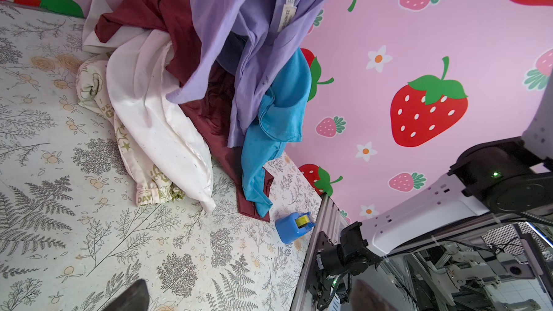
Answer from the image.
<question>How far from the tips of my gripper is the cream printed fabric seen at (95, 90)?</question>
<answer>0.382 metres.</answer>
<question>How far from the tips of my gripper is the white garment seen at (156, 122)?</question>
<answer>0.289 metres.</answer>
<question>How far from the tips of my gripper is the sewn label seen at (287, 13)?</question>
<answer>0.305 metres.</answer>
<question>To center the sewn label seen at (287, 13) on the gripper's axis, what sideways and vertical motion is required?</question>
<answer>Right: 0.049 metres, up: 0.138 metres.</answer>
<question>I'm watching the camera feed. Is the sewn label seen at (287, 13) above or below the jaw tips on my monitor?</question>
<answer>Above.</answer>
